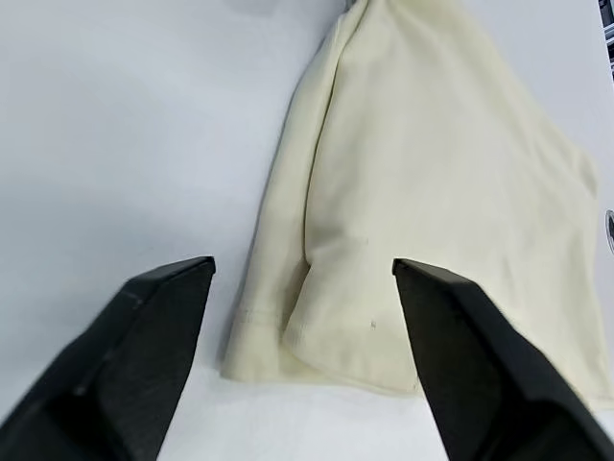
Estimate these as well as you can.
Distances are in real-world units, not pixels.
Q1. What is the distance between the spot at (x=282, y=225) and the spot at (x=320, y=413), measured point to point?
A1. 3.5 in

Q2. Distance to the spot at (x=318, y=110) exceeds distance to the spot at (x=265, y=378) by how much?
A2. 0.8 in

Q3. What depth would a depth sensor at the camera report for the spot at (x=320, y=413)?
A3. 5.3 in

